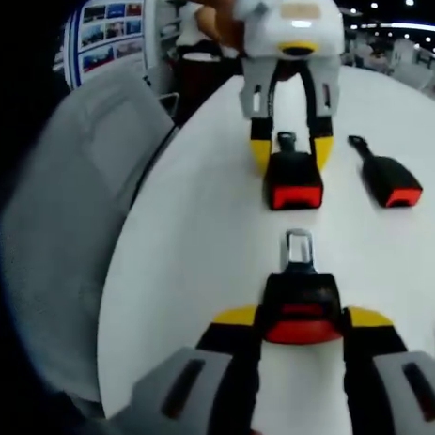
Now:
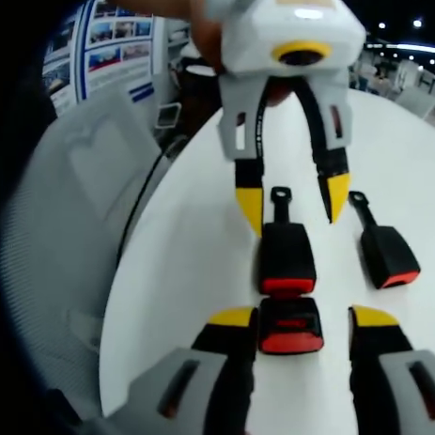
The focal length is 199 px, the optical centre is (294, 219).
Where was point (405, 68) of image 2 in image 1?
[401, 46]
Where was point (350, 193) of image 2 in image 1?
[349, 137]
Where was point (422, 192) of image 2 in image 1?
[419, 143]
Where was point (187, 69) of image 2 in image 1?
[184, 57]
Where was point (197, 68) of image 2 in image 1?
[194, 54]
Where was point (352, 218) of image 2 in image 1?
[353, 155]
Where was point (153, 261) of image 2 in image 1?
[167, 199]
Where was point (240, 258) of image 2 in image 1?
[250, 186]
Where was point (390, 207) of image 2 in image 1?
[388, 151]
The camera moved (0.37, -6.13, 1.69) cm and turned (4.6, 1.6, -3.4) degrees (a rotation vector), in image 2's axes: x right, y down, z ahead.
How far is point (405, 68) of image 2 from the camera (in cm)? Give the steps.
Same point in image 1: (401, 46)
Lens distortion: too large to triangulate
Estimated depth ≈ 335.4 cm
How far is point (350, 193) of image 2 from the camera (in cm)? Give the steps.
Same point in image 1: (349, 137)
Lens distortion: too large to triangulate
Estimated depth ≈ 28.1 cm
